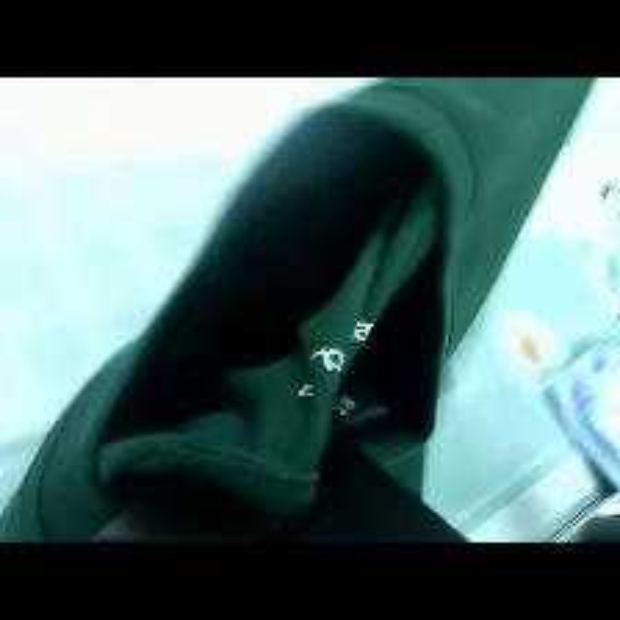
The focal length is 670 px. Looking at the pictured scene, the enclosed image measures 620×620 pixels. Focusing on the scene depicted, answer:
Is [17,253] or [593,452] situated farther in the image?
[593,452]

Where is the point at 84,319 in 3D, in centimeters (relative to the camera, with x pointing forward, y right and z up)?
(56.5, -17.4, 0.1)

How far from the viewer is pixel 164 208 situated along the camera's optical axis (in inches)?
25.46

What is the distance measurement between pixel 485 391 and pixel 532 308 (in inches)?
5.94

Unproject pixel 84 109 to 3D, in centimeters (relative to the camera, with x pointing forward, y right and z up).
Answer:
(64.9, -20.0, 20.7)

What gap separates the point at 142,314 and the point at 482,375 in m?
0.38

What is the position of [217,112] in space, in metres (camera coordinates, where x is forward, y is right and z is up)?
(0.720, -0.078, 0.226)

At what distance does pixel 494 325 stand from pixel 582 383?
0.449ft

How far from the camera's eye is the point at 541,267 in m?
0.85

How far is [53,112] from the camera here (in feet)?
2.08

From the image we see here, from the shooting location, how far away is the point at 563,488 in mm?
728

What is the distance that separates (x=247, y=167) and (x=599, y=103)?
676 mm

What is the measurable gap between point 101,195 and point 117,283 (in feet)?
0.31

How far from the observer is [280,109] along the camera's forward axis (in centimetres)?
76.2

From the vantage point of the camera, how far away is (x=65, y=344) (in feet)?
1.80

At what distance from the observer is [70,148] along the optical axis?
0.63 metres

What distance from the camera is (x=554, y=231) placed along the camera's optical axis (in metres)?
0.89

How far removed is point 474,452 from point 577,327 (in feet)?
0.85

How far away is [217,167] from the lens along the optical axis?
696mm
